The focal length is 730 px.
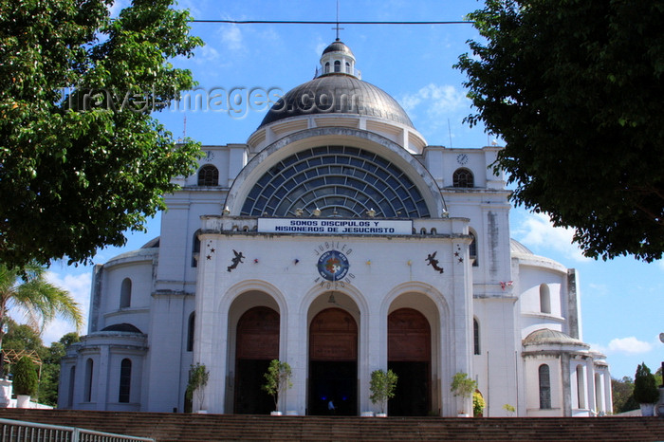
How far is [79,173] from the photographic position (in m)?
14.2

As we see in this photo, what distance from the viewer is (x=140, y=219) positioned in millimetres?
16672

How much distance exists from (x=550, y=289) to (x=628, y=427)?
16818 mm

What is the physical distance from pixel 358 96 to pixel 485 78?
26.1 metres

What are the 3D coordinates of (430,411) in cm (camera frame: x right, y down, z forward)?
(411, 797, 3055)

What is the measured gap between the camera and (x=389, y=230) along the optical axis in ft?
97.7

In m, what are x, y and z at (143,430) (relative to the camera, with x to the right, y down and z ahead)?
(-5.76, 6.39, 22.28)

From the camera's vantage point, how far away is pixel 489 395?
3400 centimetres

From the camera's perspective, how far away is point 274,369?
27.9m

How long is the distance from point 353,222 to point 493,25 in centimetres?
1433

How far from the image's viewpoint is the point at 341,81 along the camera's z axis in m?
42.7

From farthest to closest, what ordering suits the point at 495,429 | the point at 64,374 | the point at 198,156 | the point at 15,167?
the point at 64,374 → the point at 495,429 → the point at 198,156 → the point at 15,167

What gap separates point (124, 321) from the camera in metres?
38.2

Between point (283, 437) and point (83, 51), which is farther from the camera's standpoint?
point (283, 437)

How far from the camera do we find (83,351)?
35.4 m

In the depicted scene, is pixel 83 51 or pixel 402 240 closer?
pixel 83 51

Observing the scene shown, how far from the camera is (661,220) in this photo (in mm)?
14891

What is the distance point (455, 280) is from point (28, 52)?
19.8 meters

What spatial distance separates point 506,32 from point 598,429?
13131 mm

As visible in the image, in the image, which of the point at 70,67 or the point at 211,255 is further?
the point at 211,255

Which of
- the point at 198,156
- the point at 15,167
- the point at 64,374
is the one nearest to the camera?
the point at 15,167

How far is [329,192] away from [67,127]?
21.5m

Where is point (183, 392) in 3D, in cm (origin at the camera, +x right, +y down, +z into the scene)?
(-688, 794, 3378)
